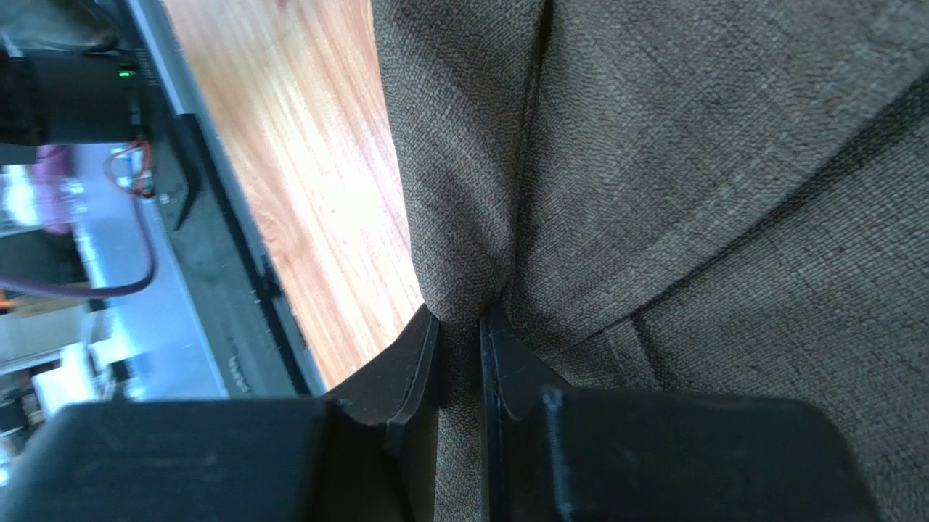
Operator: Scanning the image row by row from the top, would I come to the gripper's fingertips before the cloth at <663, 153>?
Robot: no
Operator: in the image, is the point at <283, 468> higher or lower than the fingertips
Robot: lower
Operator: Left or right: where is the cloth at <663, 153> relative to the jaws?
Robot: right
